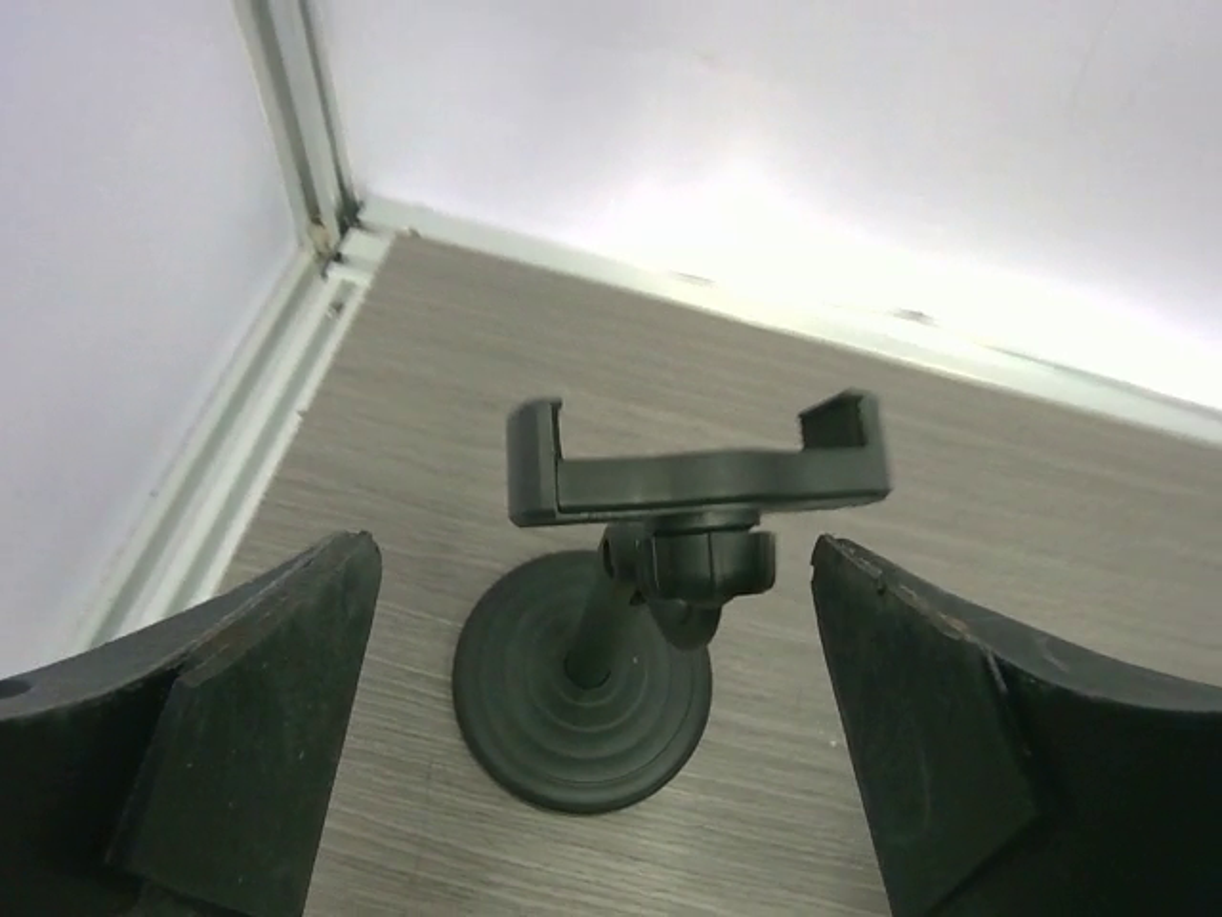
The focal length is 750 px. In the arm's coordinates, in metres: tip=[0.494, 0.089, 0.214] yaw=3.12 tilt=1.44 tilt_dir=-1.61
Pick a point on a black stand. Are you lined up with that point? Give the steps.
Black stand: at (583, 669)
Going straight down, the gripper lands at: (596, 554)
Error right in the picture ≈ 0.013 m
Error up in the picture ≈ 0.023 m (measured in the arm's xy plane; from this camera angle, the point appears below the landing spot)
Picture right, in the arm's axes = (cos(yaw), sin(yaw)) = (cos(3.12), sin(3.12)) = (-1.000, 0.022)
Picture up, in the arm's axes = (-sin(yaw), cos(yaw)) = (-0.022, -1.000)
Move = error right × picture right + error up × picture up = 0.013 × (-1.000, 0.022) + 0.023 × (-0.022, -1.000) = (-0.014, -0.023) m
New position = tip + move = (0.494, 0.089) + (-0.014, -0.023) = (0.480, 0.066) m
Length of the move = √((-0.014)² + (-0.023)²) = 0.027 m
Lined up (within 0.02 m)? 0.027 ≥ 0.02, so no
